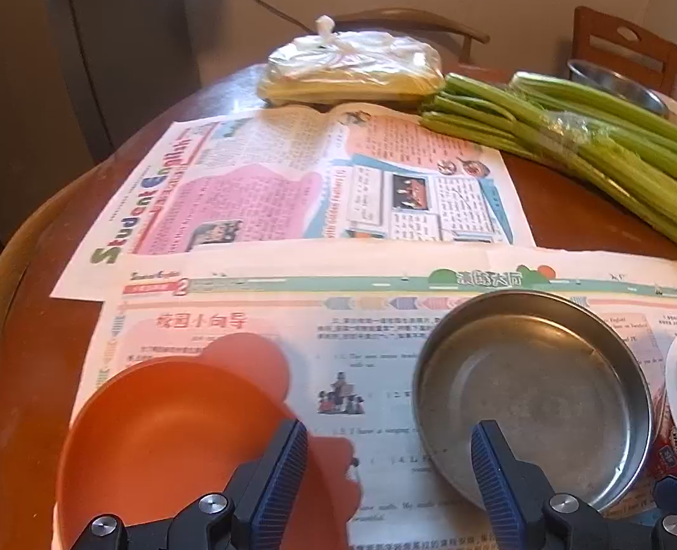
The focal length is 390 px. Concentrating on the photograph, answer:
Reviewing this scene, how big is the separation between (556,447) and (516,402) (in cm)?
3.5

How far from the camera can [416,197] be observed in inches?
12.18

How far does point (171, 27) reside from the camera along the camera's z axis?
88.4 cm

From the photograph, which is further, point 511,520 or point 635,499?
point 635,499

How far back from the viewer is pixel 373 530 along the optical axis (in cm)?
15.2

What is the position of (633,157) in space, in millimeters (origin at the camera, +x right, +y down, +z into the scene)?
(271, -124, 281)

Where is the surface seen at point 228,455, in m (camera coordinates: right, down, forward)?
(-0.054, 0.082, 0.163)

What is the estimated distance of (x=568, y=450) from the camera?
165 mm

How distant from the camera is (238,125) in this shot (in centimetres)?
39.8

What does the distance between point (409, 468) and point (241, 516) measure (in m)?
0.122

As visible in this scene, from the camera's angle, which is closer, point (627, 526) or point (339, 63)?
point (627, 526)

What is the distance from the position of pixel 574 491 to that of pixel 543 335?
99mm

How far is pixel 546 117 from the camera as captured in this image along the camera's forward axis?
0.316 meters

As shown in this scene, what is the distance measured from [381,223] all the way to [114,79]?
2.551ft

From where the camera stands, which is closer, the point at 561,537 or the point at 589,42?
the point at 561,537

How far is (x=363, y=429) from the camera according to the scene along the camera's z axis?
0.186m

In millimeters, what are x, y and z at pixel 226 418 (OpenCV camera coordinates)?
(-55, 65, 170)

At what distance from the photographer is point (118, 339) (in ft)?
0.750

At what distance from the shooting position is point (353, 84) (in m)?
0.384

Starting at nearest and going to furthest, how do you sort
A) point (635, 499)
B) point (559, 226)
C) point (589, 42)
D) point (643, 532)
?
point (643, 532)
point (635, 499)
point (559, 226)
point (589, 42)

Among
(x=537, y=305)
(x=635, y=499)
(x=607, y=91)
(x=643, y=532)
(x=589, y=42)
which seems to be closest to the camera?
(x=643, y=532)

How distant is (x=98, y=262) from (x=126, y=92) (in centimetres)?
68.7

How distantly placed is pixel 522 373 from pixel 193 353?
0.636 ft
